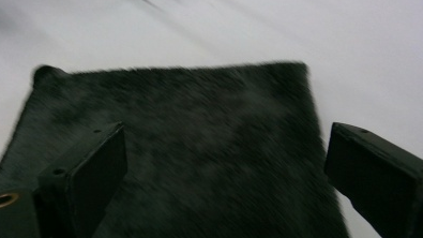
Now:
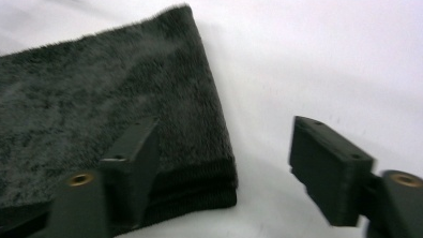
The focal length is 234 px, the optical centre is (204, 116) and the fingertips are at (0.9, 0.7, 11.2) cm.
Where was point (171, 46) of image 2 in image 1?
[281, 108]
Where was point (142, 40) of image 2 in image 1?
[247, 91]
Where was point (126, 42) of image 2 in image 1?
[229, 90]
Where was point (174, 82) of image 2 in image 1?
[285, 158]
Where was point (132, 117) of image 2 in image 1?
[240, 194]
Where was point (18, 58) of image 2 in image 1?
[106, 79]
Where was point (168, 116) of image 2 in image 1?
[281, 202]
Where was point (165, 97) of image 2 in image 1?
[276, 176]
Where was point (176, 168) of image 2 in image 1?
out of view
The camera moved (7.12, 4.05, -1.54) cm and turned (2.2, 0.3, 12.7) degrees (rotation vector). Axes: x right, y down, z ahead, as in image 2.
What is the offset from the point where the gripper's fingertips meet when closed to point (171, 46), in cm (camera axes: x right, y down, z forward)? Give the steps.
Same point in image 1: (281, 108)
Lens distortion: small
Corrected for the turn = (281, 108) rotated by (-2.2, -0.3, -12.7) degrees = (277, 100)
Shift in x = 277 - 171 = 106 px
Pixels from centre = 277 - 204 = 73 px
Depth = (focal length · move right - pixels from centre · move ahead) / shift = (234 · 7.12 - 73 · (-1.54)) / 106 = (1666.08 - (-112.42)) / 106 = 1778.5 / 106 = 16.8 cm
Right of the camera = (x - centre x) · depth / focal length = (171 - 204) · 16.8 / 234 = -2.4 cm
Down from the camera = (y - centre y) · depth / focal length = (46 - 116) · 16.8 / 234 = -5.0 cm
Offset = (right, down, depth) - fingertips = (-2.4, -5.0, 16.8) - (0.9, 0.7, 11.2) = (-3.3, -5.7, 5.6) cm
Between the fingers? no
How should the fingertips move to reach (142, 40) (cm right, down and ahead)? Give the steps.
Same point in image 1: (247, 91)
Lens distortion: small
Corrected for the turn = (247, 91) rotated by (-2.2, -0.3, -12.7) degrees = (240, 91)
Shift in x = 240 - 142 = 98 px
Pixels from centre = 240 - 204 = 36 px
Depth = (focal length · move right - pixels from centre · move ahead) / shift = (234 · 7.12 - 36 · (-1.54)) / 98 = (1666.08 - (-55.44)) / 98 = 1721.52 / 98 = 17.6 cm
Right of the camera = (x - centre x) · depth / focal length = (142 - 204) · 17.6 / 234 = -4.7 cm
Down from the camera = (y - centre y) · depth / focal length = (40 - 116) · 17.6 / 234 = -5.7 cm
Offset = (right, down, depth) - fingertips = (-4.7, -5.7, 17.6) - (0.9, 0.7, 11.2) = (-5.6, -6.4, 6.4) cm
Between the fingers? no
